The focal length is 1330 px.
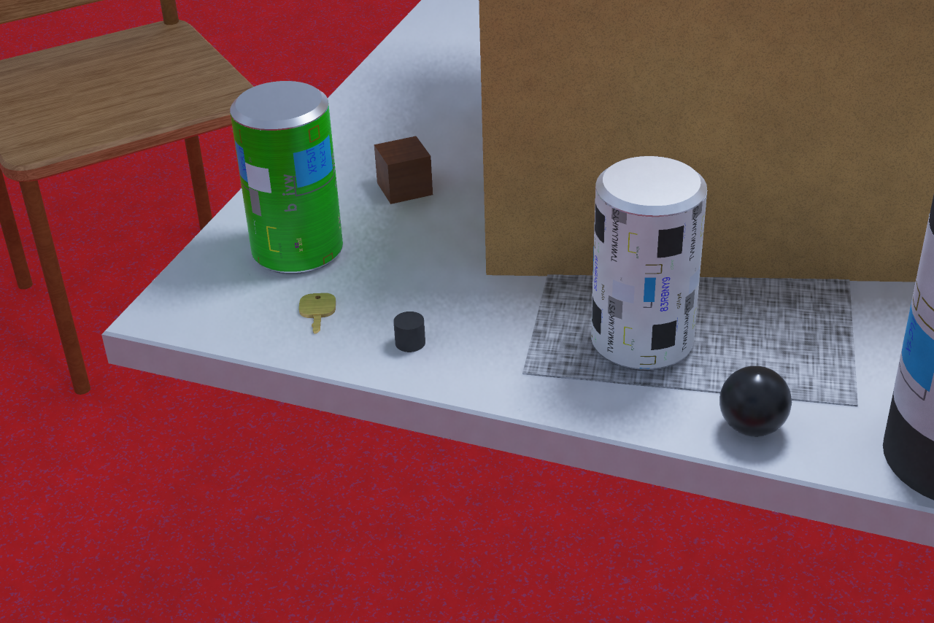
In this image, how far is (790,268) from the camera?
35.92 inches

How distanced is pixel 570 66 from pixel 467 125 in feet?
0.94

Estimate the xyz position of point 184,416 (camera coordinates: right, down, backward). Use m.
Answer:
(-0.485, 0.181, -2.280)

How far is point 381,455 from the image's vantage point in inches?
86.06

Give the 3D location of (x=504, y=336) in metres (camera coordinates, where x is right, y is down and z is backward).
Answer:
(0.025, 0.017, -0.876)

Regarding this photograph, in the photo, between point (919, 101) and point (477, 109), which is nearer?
point (919, 101)

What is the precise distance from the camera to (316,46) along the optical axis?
346.9 centimetres

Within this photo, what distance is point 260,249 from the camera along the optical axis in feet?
3.07

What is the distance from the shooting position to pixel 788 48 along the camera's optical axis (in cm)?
81.8

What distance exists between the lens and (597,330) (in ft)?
2.76

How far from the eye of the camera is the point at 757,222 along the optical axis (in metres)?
0.89

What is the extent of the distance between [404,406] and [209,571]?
1.25 meters

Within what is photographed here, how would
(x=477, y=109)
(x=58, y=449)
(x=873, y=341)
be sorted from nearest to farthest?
(x=873, y=341)
(x=477, y=109)
(x=58, y=449)

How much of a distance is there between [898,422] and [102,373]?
186.9 cm

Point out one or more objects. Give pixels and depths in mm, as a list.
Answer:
- cube (403,169): 1002 mm
- key (317,308): 903 mm

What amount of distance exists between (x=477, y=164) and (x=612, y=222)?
294 millimetres

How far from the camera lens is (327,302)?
90.8 cm

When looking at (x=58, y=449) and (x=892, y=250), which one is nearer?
(x=892, y=250)
